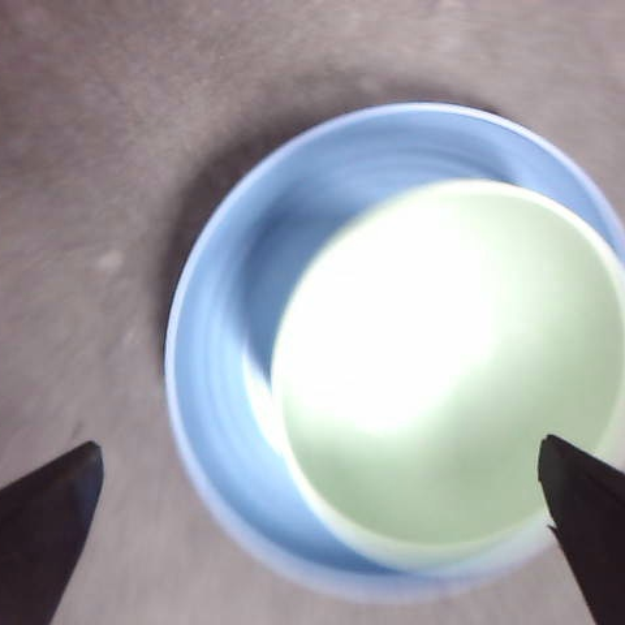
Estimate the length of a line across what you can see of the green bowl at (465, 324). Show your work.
Physical size ≈ 12.6 cm
Edge pixels: (372, 210), (538, 523)
Apparent size = √((538 - 372)² + (523 - 210)²) = 354 px
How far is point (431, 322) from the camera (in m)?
0.26
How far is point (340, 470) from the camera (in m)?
0.22
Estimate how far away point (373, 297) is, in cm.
25.0
